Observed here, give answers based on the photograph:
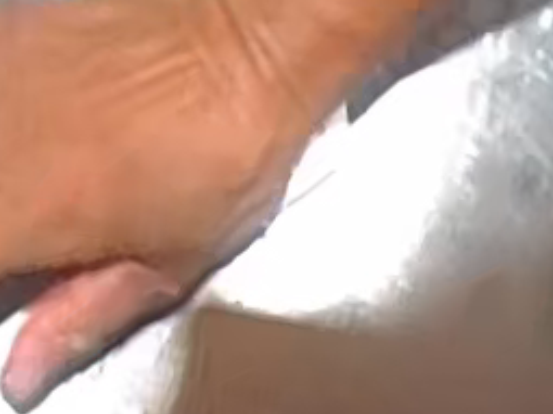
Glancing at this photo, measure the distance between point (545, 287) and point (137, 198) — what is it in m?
0.136

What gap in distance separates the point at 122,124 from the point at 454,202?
116mm

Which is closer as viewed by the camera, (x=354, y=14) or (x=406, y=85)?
(x=354, y=14)

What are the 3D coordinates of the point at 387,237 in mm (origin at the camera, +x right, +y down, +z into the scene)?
(35, 10, 405)

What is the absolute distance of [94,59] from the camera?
1.176 ft

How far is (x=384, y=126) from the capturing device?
0.416 metres

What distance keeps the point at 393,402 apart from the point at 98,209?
118 mm

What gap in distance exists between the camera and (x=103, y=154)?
34.5 cm

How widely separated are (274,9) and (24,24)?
72mm

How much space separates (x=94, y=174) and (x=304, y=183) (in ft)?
0.306

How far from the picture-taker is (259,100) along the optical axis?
358mm

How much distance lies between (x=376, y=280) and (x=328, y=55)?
82 millimetres

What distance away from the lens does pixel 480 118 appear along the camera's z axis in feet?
1.364

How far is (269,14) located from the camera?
35.7 centimetres

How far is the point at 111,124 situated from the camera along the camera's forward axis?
13.69 inches

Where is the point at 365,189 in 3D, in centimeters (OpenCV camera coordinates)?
(2.8, -0.5, 41.1)

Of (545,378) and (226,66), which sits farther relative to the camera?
(545,378)

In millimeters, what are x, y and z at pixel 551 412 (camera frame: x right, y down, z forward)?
(85, 64, 395)

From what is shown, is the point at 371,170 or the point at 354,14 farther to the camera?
the point at 371,170

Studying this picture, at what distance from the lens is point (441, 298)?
1.310 ft

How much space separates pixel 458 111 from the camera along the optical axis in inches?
16.37
